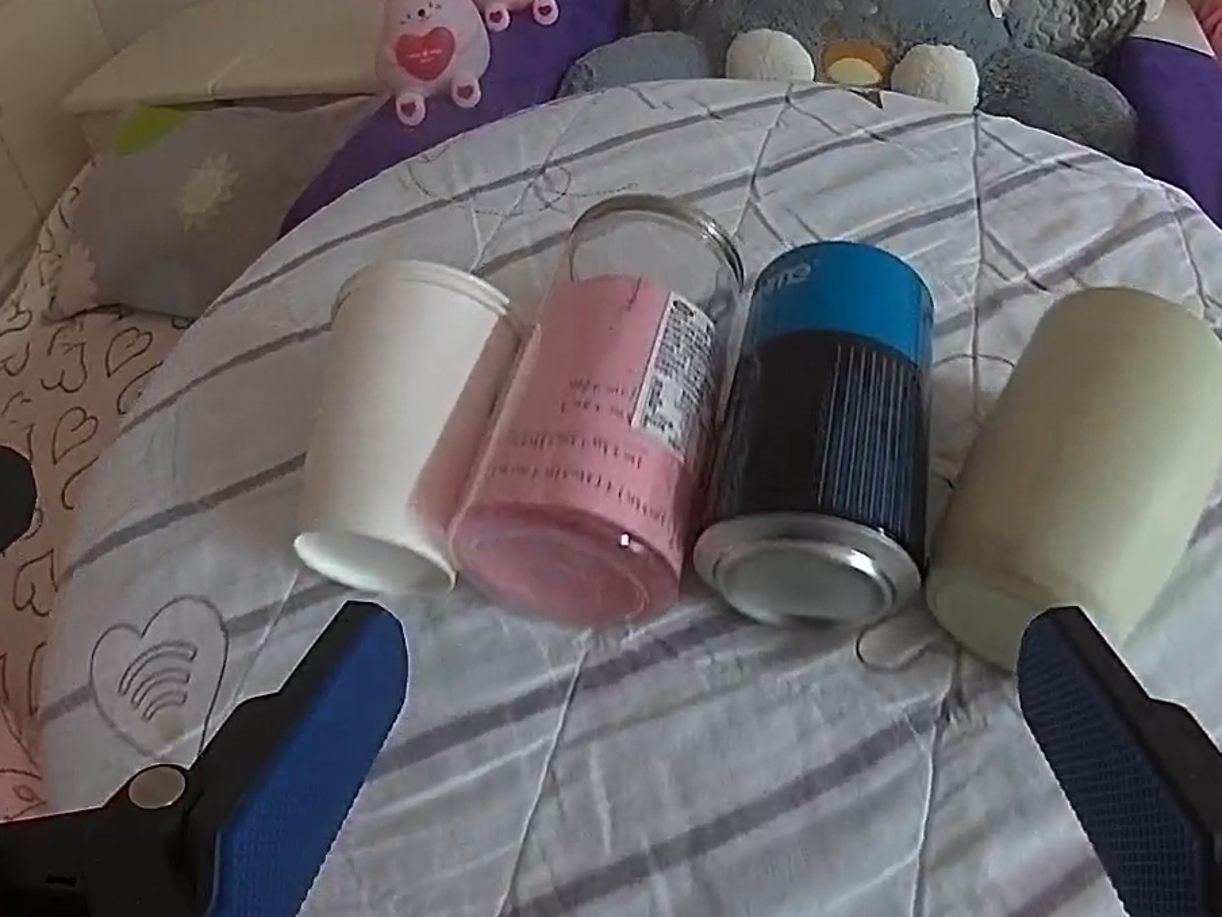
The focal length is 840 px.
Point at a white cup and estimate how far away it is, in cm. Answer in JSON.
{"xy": [425, 340], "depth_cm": 25.0}
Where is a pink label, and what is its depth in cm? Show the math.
Position in the image: (613, 388)
Edge pixels: (512, 383), (704, 438)
Size in the image = √((704 - 512)² + (438 - 383)²) = 200 px
Real size ≈ 5.8 cm
Distance from the camera = focal length · real size / size in the image = 840 · 5.8 / 200 = 24.4 cm
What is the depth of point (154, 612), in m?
0.248
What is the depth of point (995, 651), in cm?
22.4
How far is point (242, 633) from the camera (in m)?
0.245
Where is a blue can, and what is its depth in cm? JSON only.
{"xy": [815, 492], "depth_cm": 21.0}
